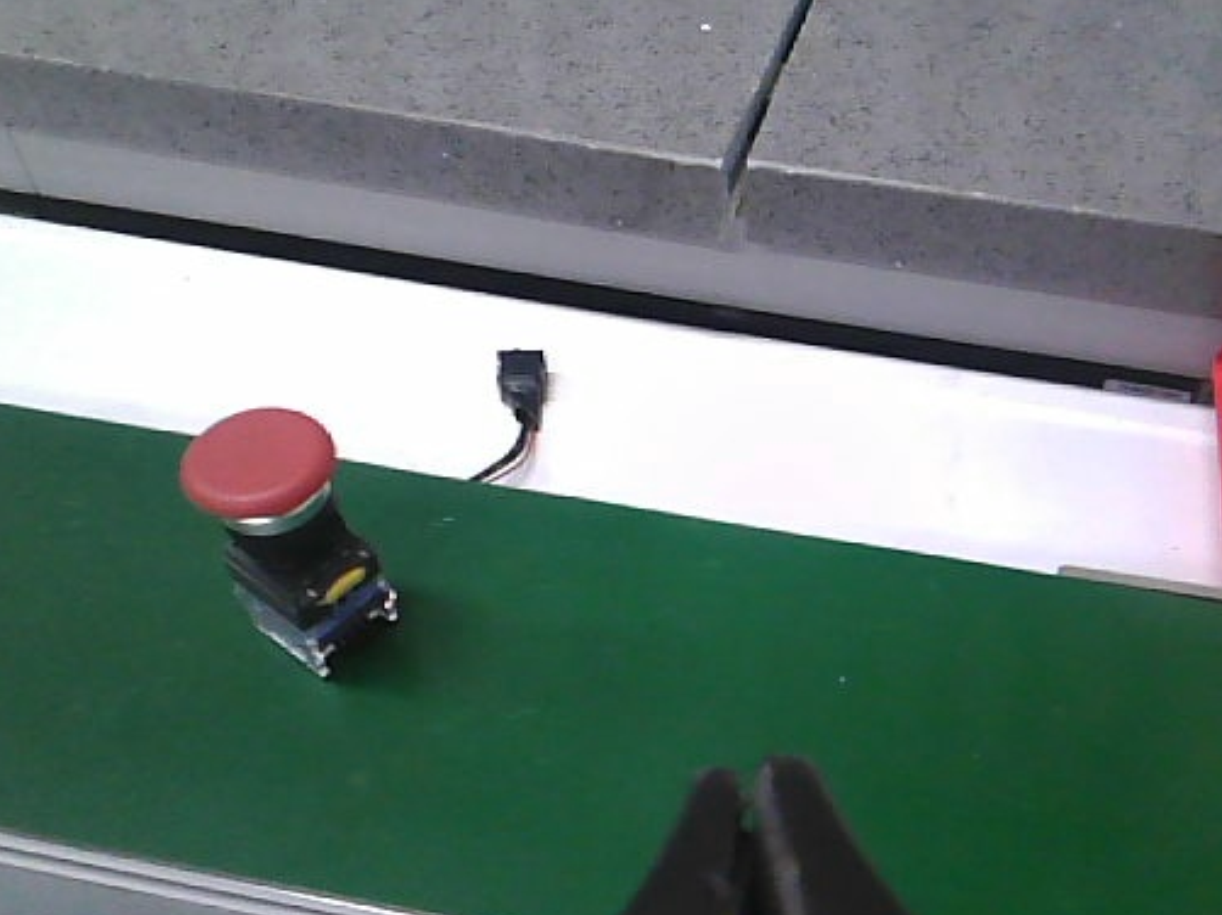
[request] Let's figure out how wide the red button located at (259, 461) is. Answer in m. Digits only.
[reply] 0.038
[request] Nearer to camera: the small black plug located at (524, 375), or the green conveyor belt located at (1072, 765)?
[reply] green conveyor belt
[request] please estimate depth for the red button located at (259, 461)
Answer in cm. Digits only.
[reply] 31.2
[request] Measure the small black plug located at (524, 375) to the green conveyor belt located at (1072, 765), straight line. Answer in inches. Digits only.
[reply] 11.6
